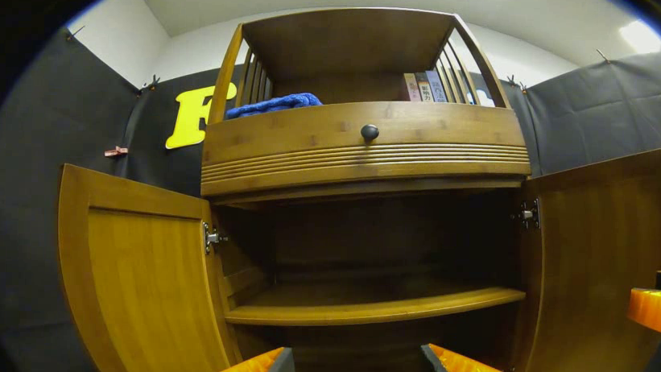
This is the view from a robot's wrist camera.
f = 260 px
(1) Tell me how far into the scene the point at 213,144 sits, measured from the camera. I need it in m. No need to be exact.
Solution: It's about 0.42 metres away.
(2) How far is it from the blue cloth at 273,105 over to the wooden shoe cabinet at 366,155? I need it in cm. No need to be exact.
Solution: About 23 centimetres, straight-line.
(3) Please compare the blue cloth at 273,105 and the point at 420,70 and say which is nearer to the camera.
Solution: The blue cloth at 273,105.
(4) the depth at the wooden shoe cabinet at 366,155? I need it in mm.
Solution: I'd say 387 millimetres.
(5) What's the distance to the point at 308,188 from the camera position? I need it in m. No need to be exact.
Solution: I'd estimate 0.39 metres.
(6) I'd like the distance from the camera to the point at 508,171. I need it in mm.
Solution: 351 millimetres or so.
